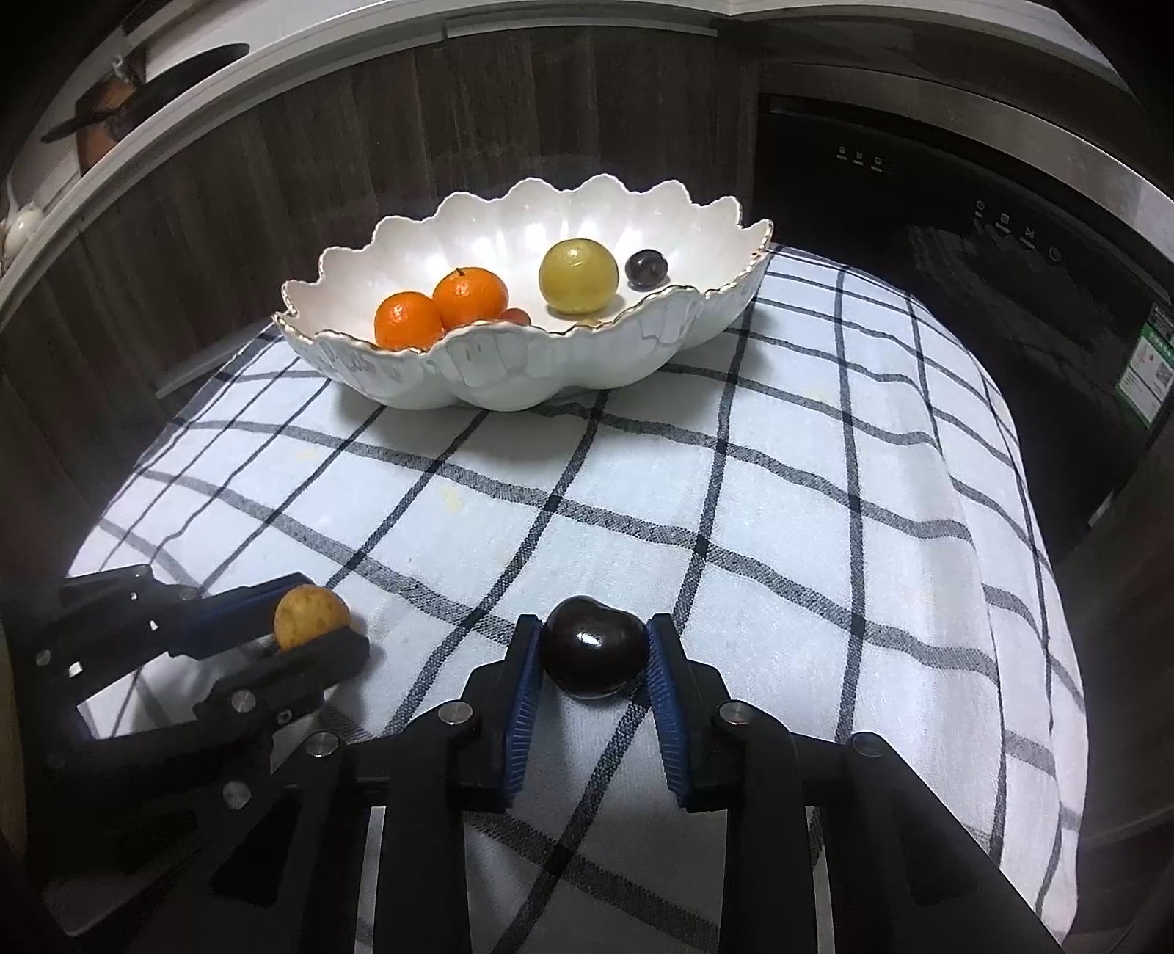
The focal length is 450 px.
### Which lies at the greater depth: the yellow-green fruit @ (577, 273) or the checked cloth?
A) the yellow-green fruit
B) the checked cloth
A

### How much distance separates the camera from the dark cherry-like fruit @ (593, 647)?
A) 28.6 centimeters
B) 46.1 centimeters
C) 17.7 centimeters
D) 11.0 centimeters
D

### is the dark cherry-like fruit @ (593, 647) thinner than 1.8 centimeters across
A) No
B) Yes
A

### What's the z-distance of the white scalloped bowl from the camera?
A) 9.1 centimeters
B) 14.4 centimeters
B

